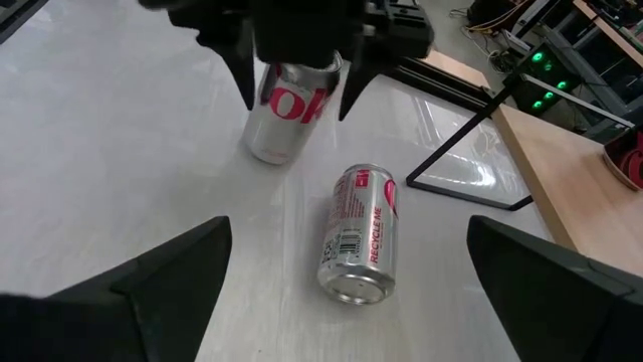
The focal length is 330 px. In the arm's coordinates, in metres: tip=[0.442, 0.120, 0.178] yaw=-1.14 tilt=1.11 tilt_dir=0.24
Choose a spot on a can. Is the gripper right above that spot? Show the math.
Can: pixel (356, 272)
Spot straight below the gripper: (244, 355)
Offset right in the picture: about 0.066 m
Offset up in the picture: about 0.052 m
Picture right, in the arm's axes = (cos(yaw), sin(yaw)) = (cos(-1.14), sin(-1.14)) = (0.418, -0.909)
Picture up, in the arm's axes = (-sin(yaw), cos(yaw)) = (0.909, 0.418)
Move = offset right * picture right + offset up * picture up = 0.066 * (0.418, -0.909) + 0.052 * (0.909, 0.418) = (0.075, -0.038) m
Goal = tip + move = (0.442, 0.120) + (0.075, -0.038) = (0.517, 0.082) m
Distance to move = sqrt(0.075^2 + (-0.038)^2) = 0.084 m
Lined up (within 0.02 m)? 0.084 >= 0.02, so no
